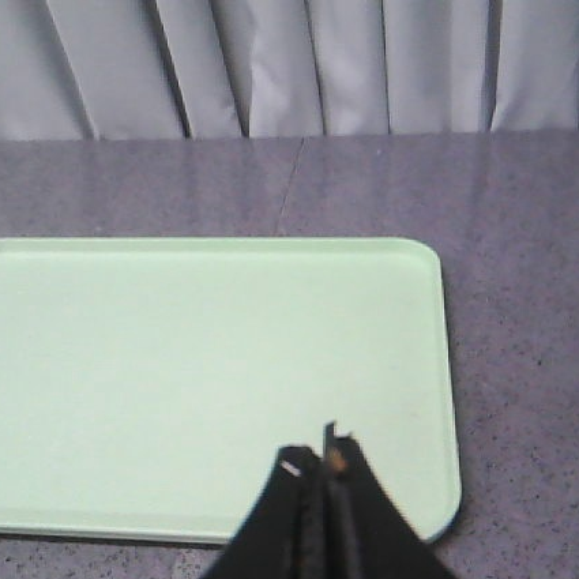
Ignoring left-right and up-down, how far ahead of the fingers along the tool axis is the tray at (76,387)? 10.4 in
What lateral correction lines the TCP up with the tray? left by 5.7 in
